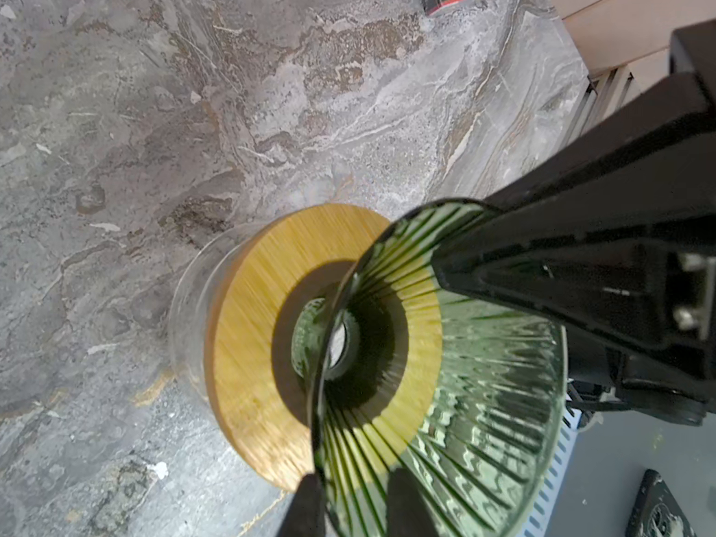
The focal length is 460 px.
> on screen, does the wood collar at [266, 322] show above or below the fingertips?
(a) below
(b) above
b
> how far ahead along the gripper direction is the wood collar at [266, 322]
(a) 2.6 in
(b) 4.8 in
a
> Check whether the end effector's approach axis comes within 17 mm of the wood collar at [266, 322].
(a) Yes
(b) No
b
